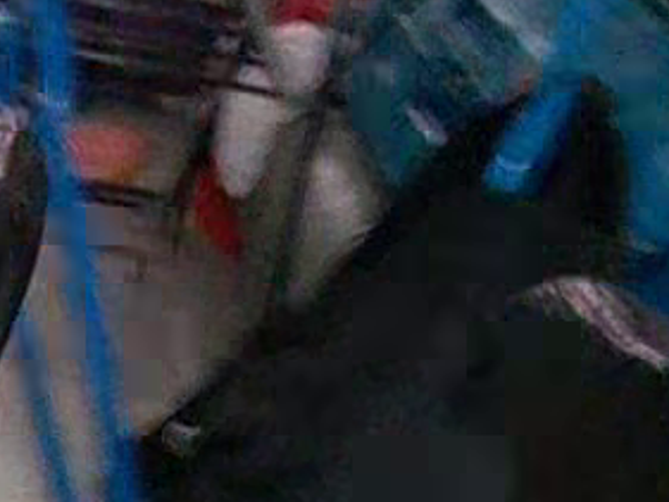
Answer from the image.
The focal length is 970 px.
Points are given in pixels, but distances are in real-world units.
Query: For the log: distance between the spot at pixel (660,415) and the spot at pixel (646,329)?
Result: 13 mm
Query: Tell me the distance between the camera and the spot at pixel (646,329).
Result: 93 mm
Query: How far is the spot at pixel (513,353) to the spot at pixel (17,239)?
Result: 55 mm
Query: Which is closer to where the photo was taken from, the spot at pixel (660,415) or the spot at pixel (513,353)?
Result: the spot at pixel (660,415)
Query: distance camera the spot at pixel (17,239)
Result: 80 mm
